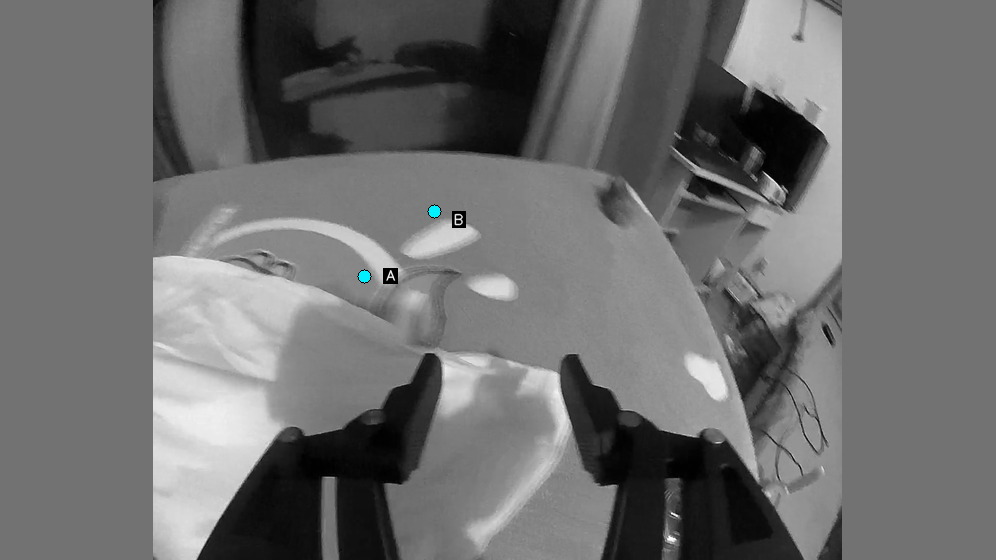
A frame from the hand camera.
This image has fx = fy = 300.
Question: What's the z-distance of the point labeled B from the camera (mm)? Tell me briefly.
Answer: Looks like 286 millimetres.

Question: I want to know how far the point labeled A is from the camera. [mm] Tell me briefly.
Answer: Around 222 millimetres.

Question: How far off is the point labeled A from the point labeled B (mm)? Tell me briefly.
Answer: ~101 millimetres

